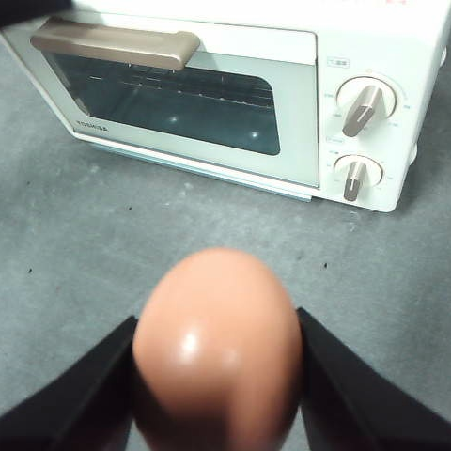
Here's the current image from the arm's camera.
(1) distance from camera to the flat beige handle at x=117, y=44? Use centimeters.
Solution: 29.6
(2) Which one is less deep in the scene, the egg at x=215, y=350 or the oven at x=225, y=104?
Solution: egg
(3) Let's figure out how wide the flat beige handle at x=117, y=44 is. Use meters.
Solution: 0.025
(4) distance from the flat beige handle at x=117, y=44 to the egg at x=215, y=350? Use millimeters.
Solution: 266
